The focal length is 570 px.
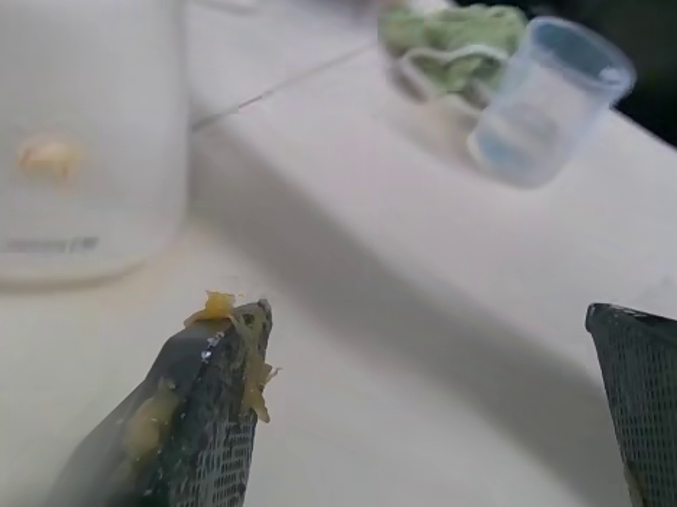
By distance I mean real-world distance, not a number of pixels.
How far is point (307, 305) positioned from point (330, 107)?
0.677 ft

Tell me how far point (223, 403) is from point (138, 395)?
1.2 cm

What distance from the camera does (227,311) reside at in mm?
90

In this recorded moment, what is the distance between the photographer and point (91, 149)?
24.3 cm

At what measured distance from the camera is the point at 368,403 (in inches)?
11.12

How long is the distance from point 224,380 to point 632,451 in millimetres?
62

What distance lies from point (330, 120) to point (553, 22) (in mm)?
190

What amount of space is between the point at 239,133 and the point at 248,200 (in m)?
0.067

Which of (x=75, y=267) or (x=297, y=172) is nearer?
(x=75, y=267)

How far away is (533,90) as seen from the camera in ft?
1.379

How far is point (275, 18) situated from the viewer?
529mm

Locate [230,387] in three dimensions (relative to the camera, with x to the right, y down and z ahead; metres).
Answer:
(-0.015, 0.019, 0.079)

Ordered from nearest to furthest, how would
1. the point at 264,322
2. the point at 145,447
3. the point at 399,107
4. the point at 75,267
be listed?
1. the point at 145,447
2. the point at 264,322
3. the point at 75,267
4. the point at 399,107

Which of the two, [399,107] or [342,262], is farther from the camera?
[399,107]

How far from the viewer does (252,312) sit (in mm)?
94

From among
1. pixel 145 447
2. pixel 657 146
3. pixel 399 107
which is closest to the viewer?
pixel 145 447

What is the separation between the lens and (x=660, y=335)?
0.077 metres

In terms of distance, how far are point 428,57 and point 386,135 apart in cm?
11.2

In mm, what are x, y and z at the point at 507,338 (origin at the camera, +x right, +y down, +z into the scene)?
(101, 51, 339)

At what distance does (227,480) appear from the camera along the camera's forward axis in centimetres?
7.7

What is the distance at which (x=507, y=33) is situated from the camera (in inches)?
20.95

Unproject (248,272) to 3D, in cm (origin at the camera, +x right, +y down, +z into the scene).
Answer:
(-5.0, 1.0, 31.9)

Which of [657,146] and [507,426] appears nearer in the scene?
[507,426]
